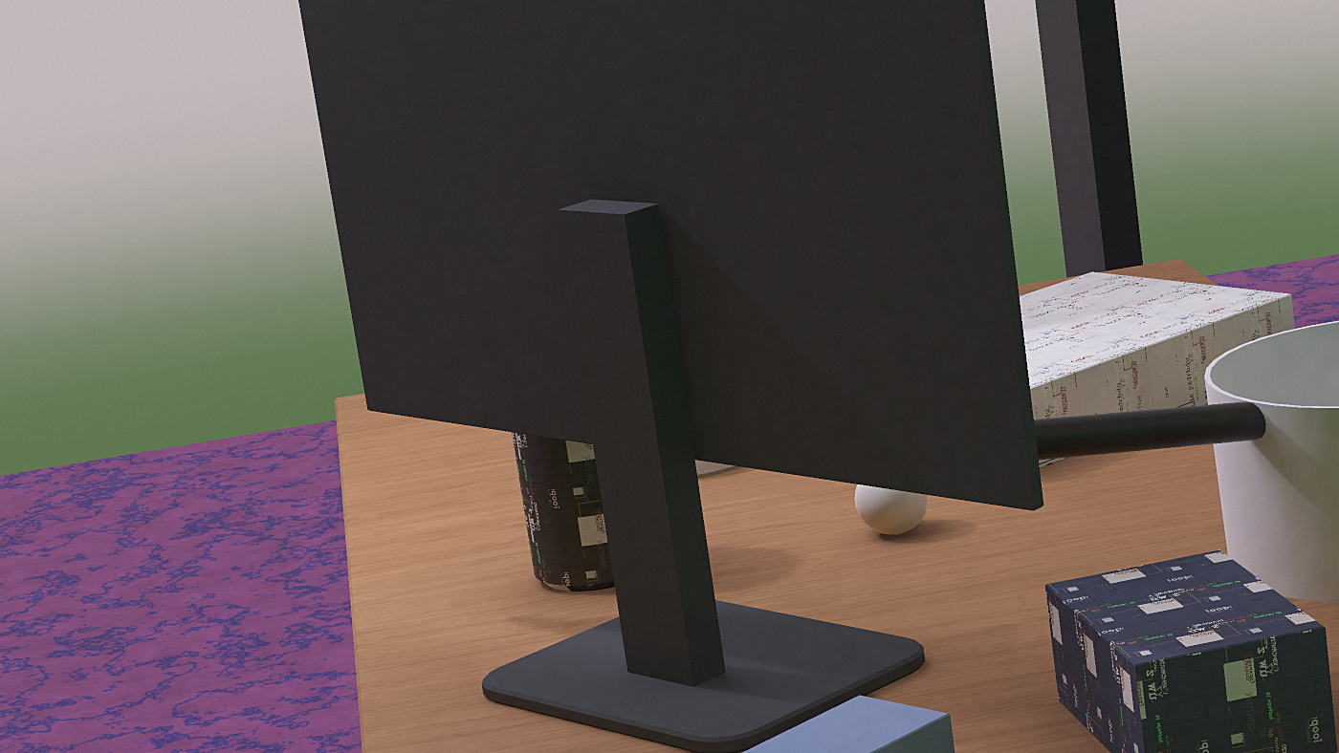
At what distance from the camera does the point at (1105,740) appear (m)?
It's 1.64 m away.
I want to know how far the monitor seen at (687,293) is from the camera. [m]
About 1.75 m from the camera.
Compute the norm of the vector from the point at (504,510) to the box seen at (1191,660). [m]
Just about 0.76 m.
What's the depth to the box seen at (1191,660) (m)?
About 1.57 m from the camera.
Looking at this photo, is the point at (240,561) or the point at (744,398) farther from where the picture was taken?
My answer is the point at (240,561).
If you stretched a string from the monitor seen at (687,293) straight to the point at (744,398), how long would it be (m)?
That's roughly 0.07 m.
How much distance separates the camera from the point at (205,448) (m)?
Looks like 6.40 m.
